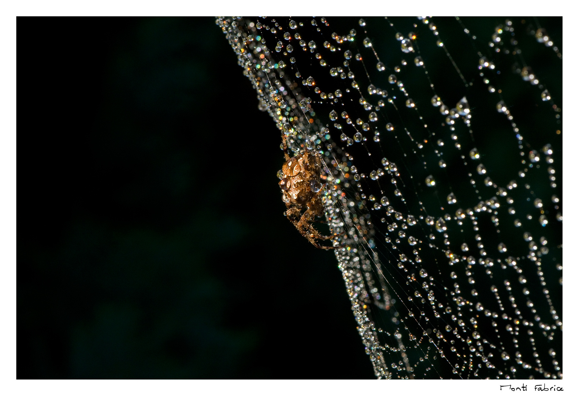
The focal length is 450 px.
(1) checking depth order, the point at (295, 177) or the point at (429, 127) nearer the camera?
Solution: That would be the point at (295, 177).
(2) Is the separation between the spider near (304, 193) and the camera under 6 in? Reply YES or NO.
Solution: YES
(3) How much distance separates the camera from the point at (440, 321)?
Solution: Around 3.2 in.
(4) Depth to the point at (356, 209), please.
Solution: That's 2.9 in.
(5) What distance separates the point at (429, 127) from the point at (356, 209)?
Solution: Close to 1.1 in.
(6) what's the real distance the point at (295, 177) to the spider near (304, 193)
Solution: Roughly 0.1 in in a straight line.
